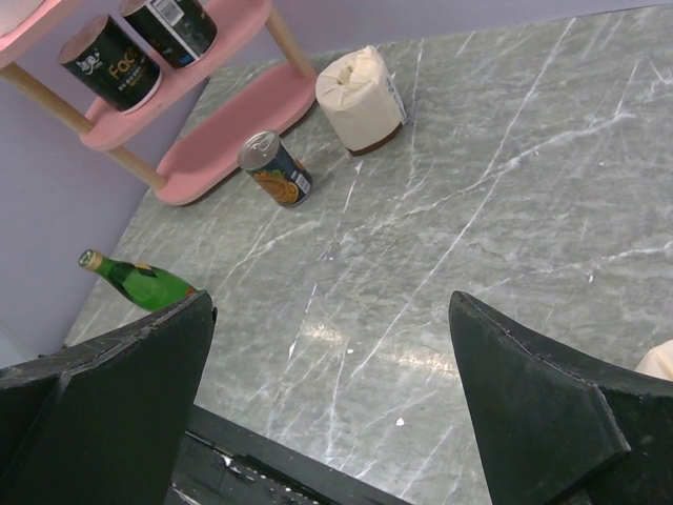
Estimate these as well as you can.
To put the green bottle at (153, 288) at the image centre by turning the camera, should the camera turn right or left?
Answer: left
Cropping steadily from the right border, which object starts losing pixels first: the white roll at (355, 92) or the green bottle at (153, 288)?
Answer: the white roll
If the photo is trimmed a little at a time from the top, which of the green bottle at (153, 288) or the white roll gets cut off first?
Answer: the white roll
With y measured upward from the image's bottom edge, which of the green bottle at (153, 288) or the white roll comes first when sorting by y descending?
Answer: the white roll
